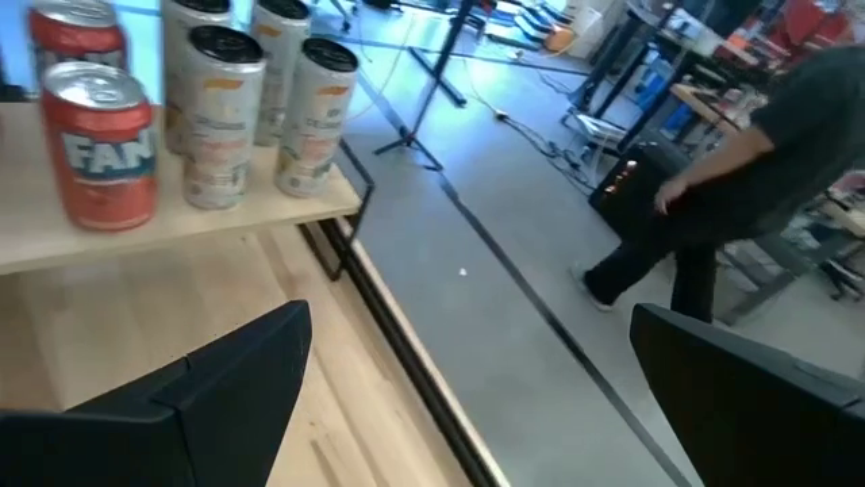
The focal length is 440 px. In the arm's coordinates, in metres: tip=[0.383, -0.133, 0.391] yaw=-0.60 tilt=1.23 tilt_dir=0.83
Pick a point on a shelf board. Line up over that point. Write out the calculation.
Shelf board: pixel (43, 242)
Where the gripper would land: below the image
Error right in the image ≈ -0.243 m
Error up in the image ≈ 0.180 m
Image right, in the arm's axes = (cos(yaw), sin(yaw)) = (cos(-0.60), sin(-0.60)) = (0.825, -0.565)
Image up, in the arm's axes = (-sin(yaw), cos(yaw)) = (0.565, 0.825)
Move = error right × image right + error up × image up = -0.243 × (0.825, -0.565) + 0.180 × (0.565, 0.825) = (-0.099, 0.286) m
Target = tip + move = (0.383, -0.133) + (-0.099, 0.286) = (0.284, 0.153) m
Length of the move = √((-0.099)² + 0.286²) = 0.303 m
Already lined up (within 0.02 m)? 0.303 ≥ 0.02, so no
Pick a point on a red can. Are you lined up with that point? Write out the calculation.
Red can: pixel (76, 33)
Where the gripper would land: below the image
Error right in the image ≈ -0.264 m
Error up in the image ≈ 0.286 m
Image right, in the arm's axes = (cos(yaw), sin(yaw)) = (cos(-0.60), sin(-0.60)) = (0.825, -0.565)
Image up, in the arm's axes = (-sin(yaw), cos(yaw)) = (0.565, 0.825)
Move = error right × image right + error up × image up = -0.264 × (0.825, -0.565) + 0.286 × (0.565, 0.825) = (-0.056, 0.385) m
Target = tip + move = (0.383, -0.133) + (-0.056, 0.385) = (0.327, 0.252) m
Length of the move = √((-0.056)² + 0.385²) = 0.389 m
Lined up (within 0.02 m)? 0.389 ≥ 0.02, so no
